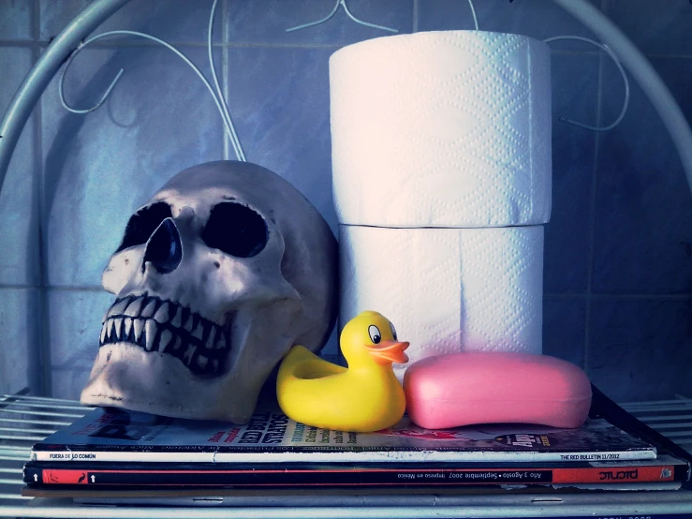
Operator: How much is the width of the stacked toilet paper roll @ <445, 185>, in cm? Just the number.
Robot: 10.9
Operator: What's the distance from my viewpoint to the magazine spine @ <343, 474>, in cm? Just the number.
Robot: 39.3
Operator: How much is the width of the skull @ <213, 294>, in cm? Just the number.
Robot: 10.9
Operator: Can you tell how far the magazine @ <326, 445> is from the camera, in cm? Just the number.
Robot: 40.8
Operator: Checking: how far is the skull @ <213, 294> from my camera right now, in cm? Just the number.
Robot: 44.3
Operator: Find the real distance, not the image one, between the skull @ <213, 294> and the stacked toilet paper roll @ <445, 185>. Measure in cm. Just the number.
Robot: 12.8
Operator: Please estimate how far the magazine @ <326, 445> lies from the magazine spine @ <343, 474>. Measure in cm. Just the number.
Robot: 1.9
Operator: Check the length of the magazine spine @ <343, 474>. Measure in cm. Just the number.
Robot: 28.3
